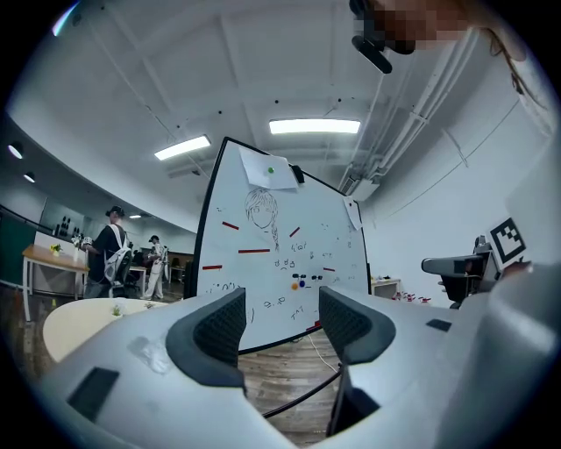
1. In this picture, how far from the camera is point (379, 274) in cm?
270 centimetres
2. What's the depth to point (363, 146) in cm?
230 centimetres
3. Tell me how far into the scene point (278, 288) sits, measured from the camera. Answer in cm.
50 centimetres
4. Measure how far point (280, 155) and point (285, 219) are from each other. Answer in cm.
271 centimetres
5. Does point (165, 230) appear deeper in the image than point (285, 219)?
yes
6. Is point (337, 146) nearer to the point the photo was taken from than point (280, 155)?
yes
